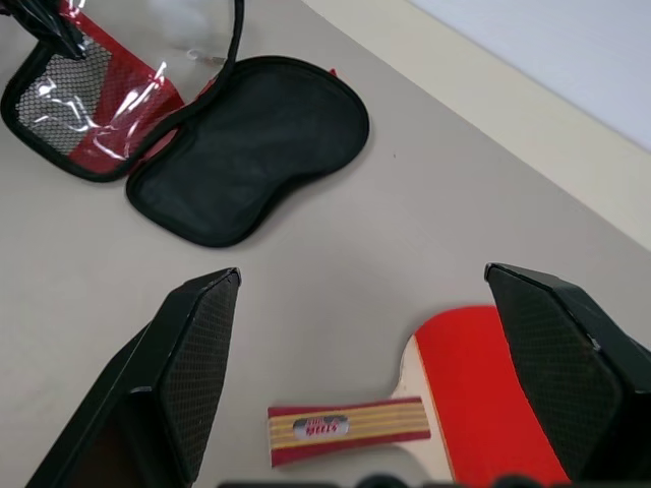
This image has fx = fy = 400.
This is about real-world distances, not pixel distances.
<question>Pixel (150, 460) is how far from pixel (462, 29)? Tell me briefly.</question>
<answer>Between pixel (462, 29) and pixel (150, 460), the distance is 23 inches.</answer>
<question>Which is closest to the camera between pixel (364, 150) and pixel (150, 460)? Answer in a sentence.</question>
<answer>Looking at pixel (364, 150) and pixel (150, 460), what sits nearer the lens is pixel (150, 460).</answer>
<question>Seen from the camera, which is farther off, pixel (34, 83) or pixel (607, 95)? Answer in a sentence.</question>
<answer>Of pixel (34, 83) and pixel (607, 95), the one with the larger depth is pixel (607, 95).</answer>
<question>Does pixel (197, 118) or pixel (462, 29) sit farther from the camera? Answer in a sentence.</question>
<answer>Of the two, pixel (197, 118) and pixel (462, 29), the farther is pixel (462, 29).</answer>
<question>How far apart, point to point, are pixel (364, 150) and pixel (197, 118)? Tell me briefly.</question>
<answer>distance from pixel (364, 150) to pixel (197, 118) is roughly 6 inches</answer>
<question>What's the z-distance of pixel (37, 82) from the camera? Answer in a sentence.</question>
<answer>In this image, the depth of pixel (37, 82) is roughly 13 inches.</answer>
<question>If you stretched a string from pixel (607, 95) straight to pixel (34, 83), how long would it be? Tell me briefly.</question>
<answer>distance from pixel (607, 95) to pixel (34, 83) is roughly 22 inches</answer>
